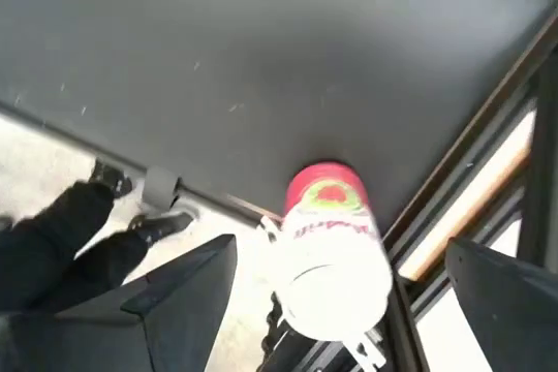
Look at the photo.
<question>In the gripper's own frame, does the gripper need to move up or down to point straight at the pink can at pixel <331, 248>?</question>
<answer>Down.</answer>
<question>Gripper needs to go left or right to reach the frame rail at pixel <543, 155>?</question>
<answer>Right.</answer>
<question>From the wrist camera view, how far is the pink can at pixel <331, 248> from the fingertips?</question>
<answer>6.4 centimeters.</answer>
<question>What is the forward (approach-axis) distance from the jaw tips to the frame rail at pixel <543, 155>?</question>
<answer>8.4 centimeters.</answer>
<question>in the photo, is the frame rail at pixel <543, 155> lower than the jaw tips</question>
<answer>No.</answer>
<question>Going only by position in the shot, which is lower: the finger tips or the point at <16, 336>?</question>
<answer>The point at <16, 336>.</answer>
